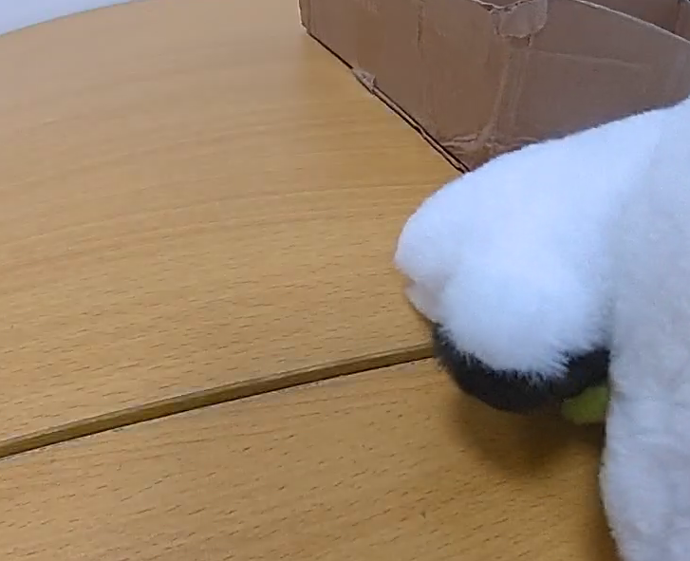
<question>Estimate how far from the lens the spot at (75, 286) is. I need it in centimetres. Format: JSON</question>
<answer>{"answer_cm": 18.8}</answer>
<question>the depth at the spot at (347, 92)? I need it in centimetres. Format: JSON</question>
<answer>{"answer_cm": 34.8}</answer>
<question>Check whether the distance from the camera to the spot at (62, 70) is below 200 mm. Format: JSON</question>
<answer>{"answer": false}</answer>
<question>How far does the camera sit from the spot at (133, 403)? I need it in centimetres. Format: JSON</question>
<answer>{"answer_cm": 14.7}</answer>
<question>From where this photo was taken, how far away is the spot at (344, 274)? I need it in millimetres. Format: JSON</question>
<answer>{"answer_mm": 195}</answer>
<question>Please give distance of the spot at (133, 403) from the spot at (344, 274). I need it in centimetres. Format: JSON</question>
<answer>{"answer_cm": 8.1}</answer>
